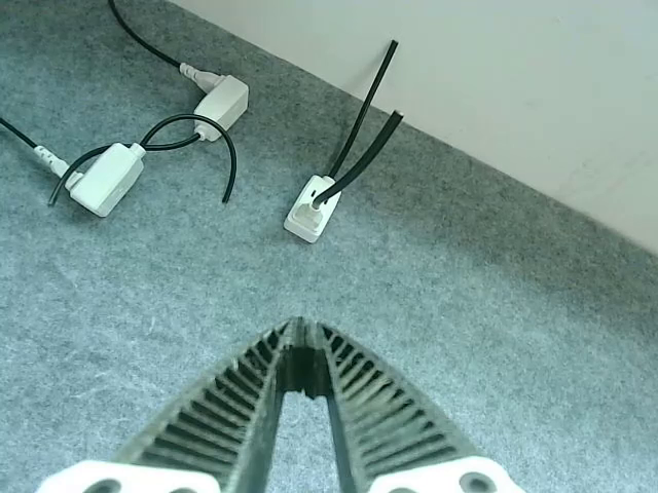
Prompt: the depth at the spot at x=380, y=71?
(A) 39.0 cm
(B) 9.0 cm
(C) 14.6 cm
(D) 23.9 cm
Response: (A) 39.0 cm

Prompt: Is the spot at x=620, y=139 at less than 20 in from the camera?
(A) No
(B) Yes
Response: (B) Yes

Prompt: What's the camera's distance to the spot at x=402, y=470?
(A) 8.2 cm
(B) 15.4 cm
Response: (A) 8.2 cm

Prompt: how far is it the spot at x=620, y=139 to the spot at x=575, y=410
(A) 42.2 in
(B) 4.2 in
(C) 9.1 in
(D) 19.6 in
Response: (C) 9.1 in

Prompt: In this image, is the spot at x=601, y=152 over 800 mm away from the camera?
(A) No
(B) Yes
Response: (A) No

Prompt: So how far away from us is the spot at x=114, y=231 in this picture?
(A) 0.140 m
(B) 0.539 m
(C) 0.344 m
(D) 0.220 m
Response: (C) 0.344 m

